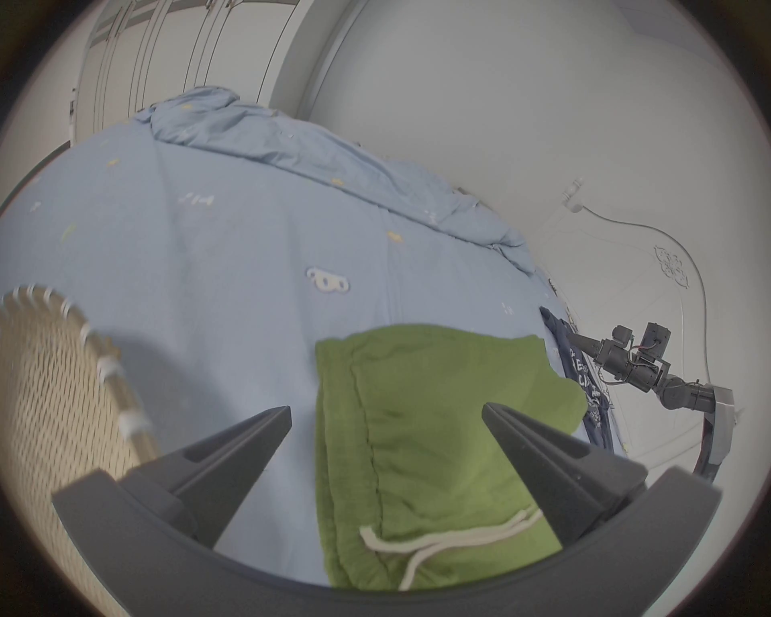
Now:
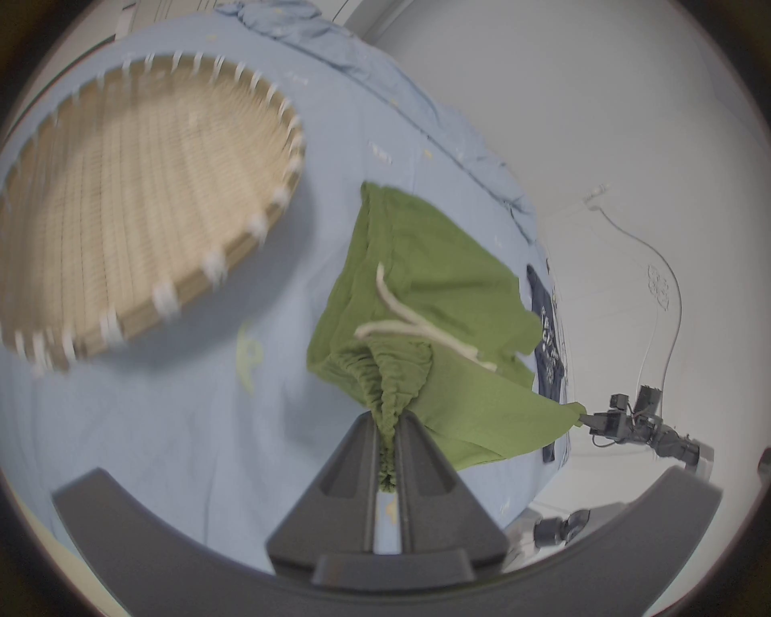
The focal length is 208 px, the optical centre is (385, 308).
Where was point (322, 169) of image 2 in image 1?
[238, 377]
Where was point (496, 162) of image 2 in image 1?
[471, 205]
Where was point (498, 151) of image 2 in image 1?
[462, 185]
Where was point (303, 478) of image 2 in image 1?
out of view
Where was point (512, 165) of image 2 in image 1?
[479, 193]
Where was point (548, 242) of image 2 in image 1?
[544, 261]
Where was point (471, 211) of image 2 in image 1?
[468, 289]
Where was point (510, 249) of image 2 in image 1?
[519, 305]
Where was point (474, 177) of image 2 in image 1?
[455, 234]
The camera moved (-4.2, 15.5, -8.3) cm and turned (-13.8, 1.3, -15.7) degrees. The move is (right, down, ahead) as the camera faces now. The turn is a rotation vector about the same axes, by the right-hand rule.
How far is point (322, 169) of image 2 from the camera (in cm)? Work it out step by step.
Same point in image 1: (238, 377)
Lens distortion: too large to triangulate
Depth by eye ~ 21.6 cm
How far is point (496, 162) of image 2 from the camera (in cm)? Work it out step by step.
Same point in image 1: (471, 205)
Lens distortion: too large to triangulate
Depth by eye ~ 62.3 cm
